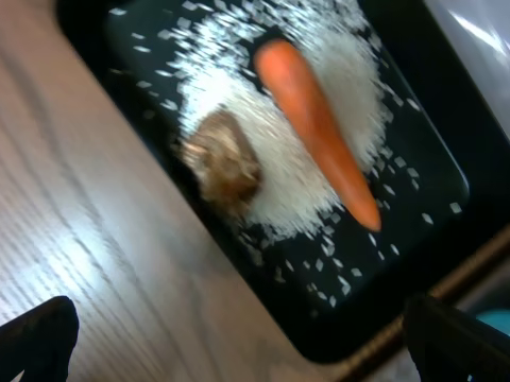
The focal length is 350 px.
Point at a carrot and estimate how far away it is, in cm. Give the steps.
Pixel: (286, 74)
Opposite edges: (265, 43), (380, 216)
Apparent size = √((380 - 265)² + (216 - 43)²) = 208 px
Physical size ≈ 13.3 cm
Distance = focal length × physical size / apparent size = 350 × 13.3 / 208 = 22.4 cm
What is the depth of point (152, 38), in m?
0.222
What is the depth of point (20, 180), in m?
0.217
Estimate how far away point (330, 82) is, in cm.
23.9
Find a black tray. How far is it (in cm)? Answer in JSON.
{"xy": [463, 159], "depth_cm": 25.0}
